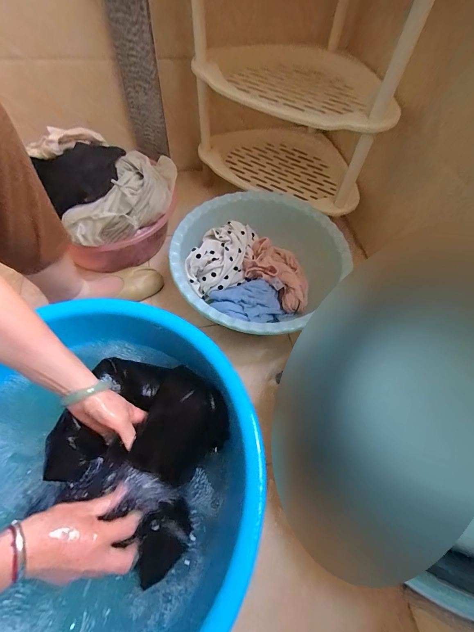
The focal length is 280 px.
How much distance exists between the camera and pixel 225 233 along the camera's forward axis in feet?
2.111

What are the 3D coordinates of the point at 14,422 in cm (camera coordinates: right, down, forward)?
(-35.1, 16.8, 45.0)

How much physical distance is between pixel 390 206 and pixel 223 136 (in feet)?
1.790

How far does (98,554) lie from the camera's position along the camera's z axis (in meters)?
0.326

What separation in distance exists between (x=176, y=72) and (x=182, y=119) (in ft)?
0.359

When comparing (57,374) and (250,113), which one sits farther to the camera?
(250,113)

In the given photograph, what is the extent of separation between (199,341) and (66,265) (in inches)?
10.98

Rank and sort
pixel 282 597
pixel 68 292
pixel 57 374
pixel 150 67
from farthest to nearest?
1. pixel 150 67
2. pixel 68 292
3. pixel 282 597
4. pixel 57 374

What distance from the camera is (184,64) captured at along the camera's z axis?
0.682 m

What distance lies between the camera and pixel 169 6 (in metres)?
0.604

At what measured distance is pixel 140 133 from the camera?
0.784m

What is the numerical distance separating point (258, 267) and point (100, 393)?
408 mm

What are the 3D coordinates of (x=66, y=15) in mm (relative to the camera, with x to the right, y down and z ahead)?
(-366, -644, 610)

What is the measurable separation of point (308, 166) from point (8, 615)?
108.4 centimetres

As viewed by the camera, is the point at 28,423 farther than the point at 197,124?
No

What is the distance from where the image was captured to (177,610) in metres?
0.350

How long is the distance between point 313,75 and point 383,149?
0.834 feet

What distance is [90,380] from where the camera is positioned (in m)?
0.381

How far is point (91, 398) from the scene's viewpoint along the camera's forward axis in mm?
371

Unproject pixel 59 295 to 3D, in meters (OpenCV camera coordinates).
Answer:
(-0.321, -0.037, 0.517)

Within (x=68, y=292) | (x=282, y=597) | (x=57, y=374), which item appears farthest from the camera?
(x=68, y=292)

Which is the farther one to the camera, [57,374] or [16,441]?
[16,441]

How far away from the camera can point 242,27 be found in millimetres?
634
